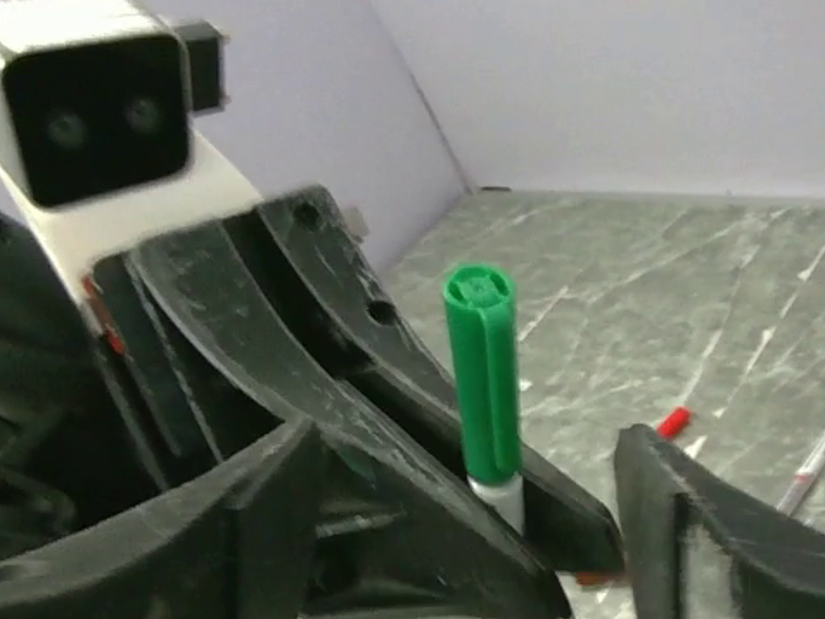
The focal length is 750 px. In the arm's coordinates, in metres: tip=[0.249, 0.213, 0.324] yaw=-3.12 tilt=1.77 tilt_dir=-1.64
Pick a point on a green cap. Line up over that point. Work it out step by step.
Green cap: pixel (478, 291)
Spot straight below the gripper: (487, 468)
Error right in the image ≈ 0.017 m
Error up in the image ≈ -0.003 m
Image right, in the arm's axes = (cos(yaw), sin(yaw)) = (cos(-3.12), sin(-3.12)) = (-1.000, -0.022)
Image up, in the arm's axes = (-sin(yaw), cos(yaw)) = (0.022, -1.000)
Move = error right * image right + error up * image up = 0.017 * (-1.000, -0.022) + (-0.003) * (0.022, -1.000) = (-0.017, 0.003) m
Goal = tip + move = (0.249, 0.213) + (-0.017, 0.003) = (0.232, 0.216) m
Distance to move = sqrt((-0.017)^2 + 0.003^2) = 0.017 m
Lined up before moving (within 0.02 m)? 0.017 < 0.02, so yes
